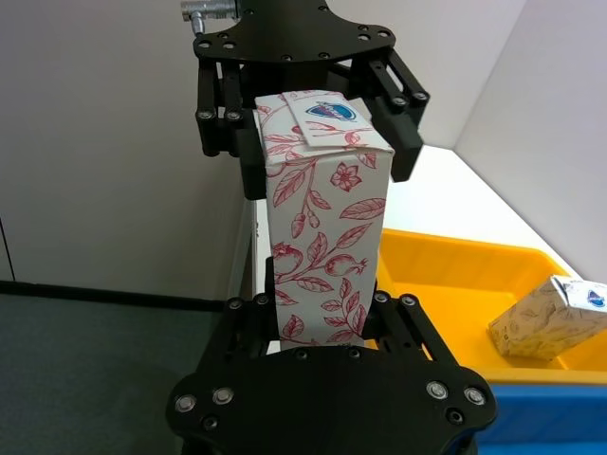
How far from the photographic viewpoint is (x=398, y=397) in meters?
0.104

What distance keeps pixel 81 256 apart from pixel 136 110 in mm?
479

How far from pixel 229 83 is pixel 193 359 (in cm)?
102.8

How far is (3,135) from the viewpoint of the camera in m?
0.791

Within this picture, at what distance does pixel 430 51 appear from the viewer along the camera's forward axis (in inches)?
29.78

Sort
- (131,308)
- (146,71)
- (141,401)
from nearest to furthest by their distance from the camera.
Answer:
(146,71) → (141,401) → (131,308)

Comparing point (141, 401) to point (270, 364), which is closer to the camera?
point (270, 364)

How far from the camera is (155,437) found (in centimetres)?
85.3

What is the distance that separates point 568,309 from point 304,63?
29.9cm

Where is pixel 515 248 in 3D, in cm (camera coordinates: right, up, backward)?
(23.2, -2.5, -40.8)

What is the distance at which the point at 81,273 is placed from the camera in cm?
105.2

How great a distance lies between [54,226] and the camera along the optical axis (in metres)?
0.947

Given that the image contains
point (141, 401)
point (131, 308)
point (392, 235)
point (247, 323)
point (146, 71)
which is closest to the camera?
point (247, 323)

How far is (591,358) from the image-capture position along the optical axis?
1.165 feet

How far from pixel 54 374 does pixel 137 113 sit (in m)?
0.682

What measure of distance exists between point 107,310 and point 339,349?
117.3cm

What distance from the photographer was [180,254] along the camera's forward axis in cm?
103.8

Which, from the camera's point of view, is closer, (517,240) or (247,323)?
(247,323)

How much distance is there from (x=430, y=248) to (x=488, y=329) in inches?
4.20

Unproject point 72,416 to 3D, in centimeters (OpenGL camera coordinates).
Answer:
(-53.8, -44.2, -85.3)

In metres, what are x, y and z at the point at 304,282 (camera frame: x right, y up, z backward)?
(0.000, -0.021, -0.134)

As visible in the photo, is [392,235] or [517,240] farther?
[517,240]

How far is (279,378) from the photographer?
11.1 cm
